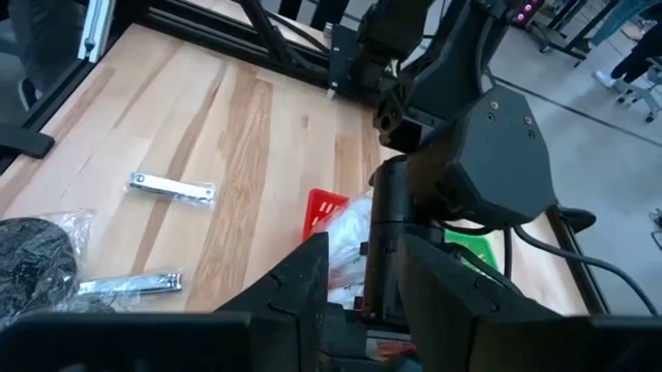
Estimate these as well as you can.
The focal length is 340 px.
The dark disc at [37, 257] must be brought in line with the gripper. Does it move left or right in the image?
right
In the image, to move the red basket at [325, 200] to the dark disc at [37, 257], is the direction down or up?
down
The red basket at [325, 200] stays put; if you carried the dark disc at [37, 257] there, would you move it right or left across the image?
right
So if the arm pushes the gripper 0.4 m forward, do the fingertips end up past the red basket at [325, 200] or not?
yes
